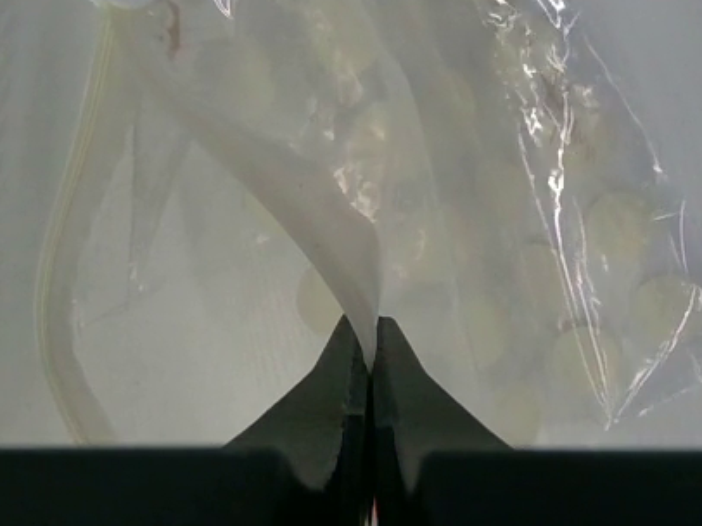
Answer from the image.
What is the distance between the camera and the zip-top bag at (543,168)? -> 28.5 cm
How far away does point (263,305) sit from the point where this was shot? -> 31.7 cm
If you measured straight from point (182,125) to the zip-top bag at (543,168) with a ruler, what would you get? -> 16.3 cm
What's the distance to point (75,16) from the camera position? -> 32.0 cm
Please tell me the depth of point (229,213) as seen from the camera. -> 31.5 cm
What distance is point (153,281) from the camera at? -> 32.4 cm
What's the depth to point (182,125)? -> 31.0 cm
